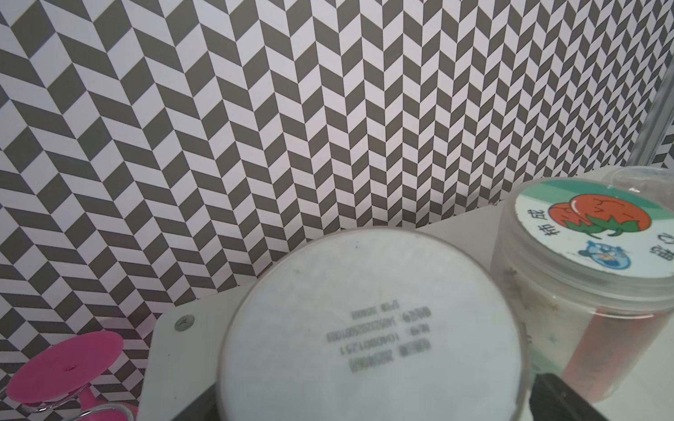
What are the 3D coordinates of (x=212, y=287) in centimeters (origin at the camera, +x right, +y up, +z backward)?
(-16.4, -9.8, -42.9)

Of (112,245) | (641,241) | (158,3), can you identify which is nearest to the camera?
(641,241)

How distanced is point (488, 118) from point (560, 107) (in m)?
0.151

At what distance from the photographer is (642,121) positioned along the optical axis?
0.551m

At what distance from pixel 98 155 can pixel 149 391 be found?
22.9cm

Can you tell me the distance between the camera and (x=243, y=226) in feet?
1.324

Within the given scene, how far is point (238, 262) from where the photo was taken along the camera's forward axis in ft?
1.391

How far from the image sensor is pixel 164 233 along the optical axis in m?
0.377

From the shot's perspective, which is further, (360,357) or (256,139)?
(256,139)

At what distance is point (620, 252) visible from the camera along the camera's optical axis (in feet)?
0.388

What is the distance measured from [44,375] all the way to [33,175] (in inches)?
6.67

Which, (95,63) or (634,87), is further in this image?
(634,87)

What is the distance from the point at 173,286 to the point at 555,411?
1.399 ft

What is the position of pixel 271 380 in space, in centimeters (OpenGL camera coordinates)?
(-1.8, -4.4, -8.7)

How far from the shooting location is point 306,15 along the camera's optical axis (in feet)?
1.034

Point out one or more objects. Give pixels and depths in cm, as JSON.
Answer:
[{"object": "goblet", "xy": [64, 361], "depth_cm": 31.4}]

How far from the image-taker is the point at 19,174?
1.037 ft

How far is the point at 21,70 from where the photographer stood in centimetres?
28.2
